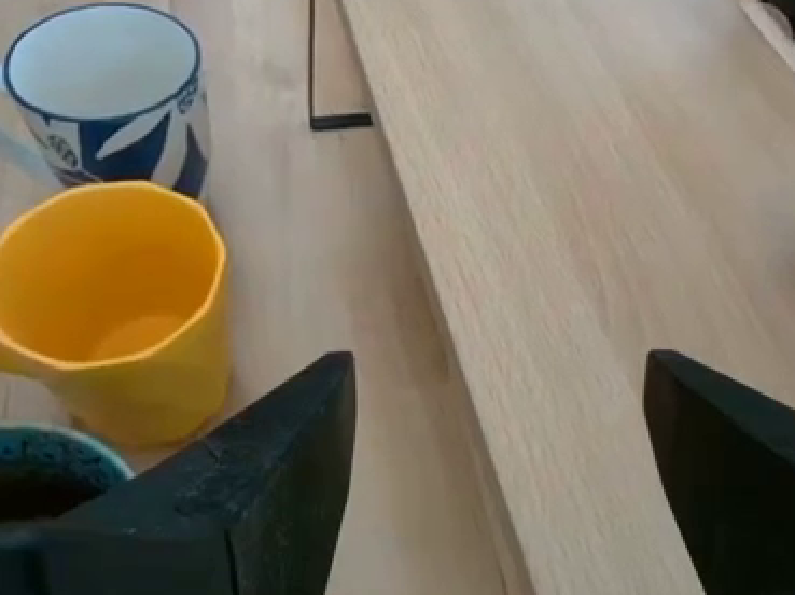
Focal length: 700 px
Q1. Say someone nudges the white handle straight toward the middle of the picture. Would it slide left or right?
(A) right
(B) left
A1. A

Q2. Viewing the camera frame through a mirror by mistake, on which side of the gripper would the mug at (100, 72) seem to be, right or left?
(A) left
(B) right
A2. B

Q3. Suppose two copies of the white handle slid sideways at the same speed in opposite directions. Which way, left or right, is the one that exits the photo first going?
(A) right
(B) left
A3. B

Q4. To fix the centring error on the mug, should the camera be rotated right or left?
(A) right
(B) left
A4. B

